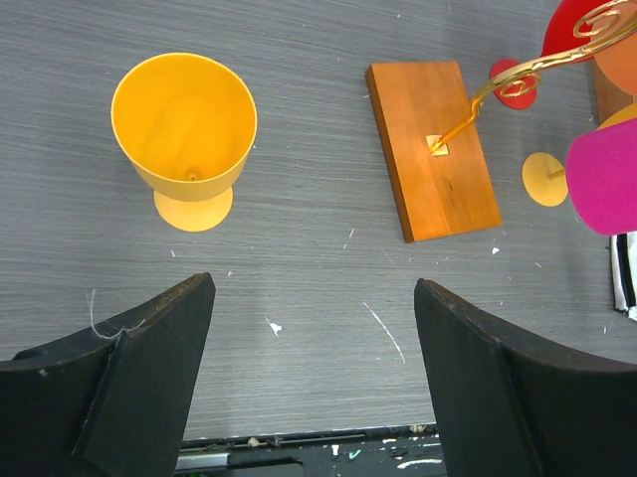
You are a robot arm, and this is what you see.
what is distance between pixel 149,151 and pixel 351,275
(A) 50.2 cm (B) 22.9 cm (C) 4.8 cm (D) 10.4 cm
(B) 22.9 cm

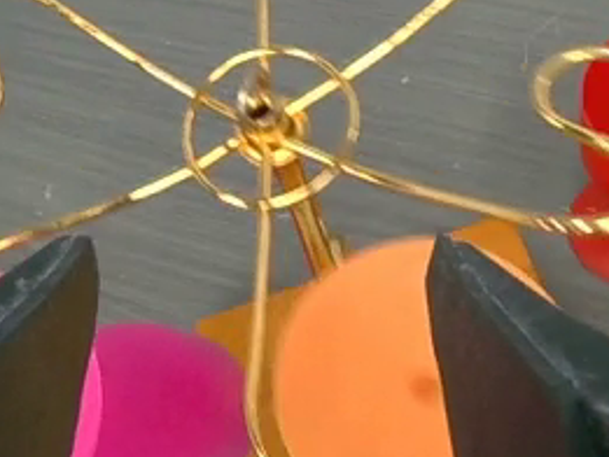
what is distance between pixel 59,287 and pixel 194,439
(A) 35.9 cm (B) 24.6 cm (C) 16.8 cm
(B) 24.6 cm

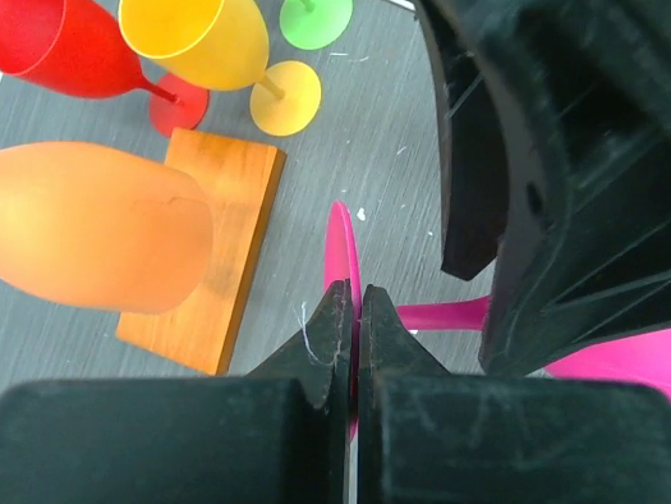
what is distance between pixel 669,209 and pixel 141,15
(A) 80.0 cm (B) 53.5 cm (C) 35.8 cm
(C) 35.8 cm

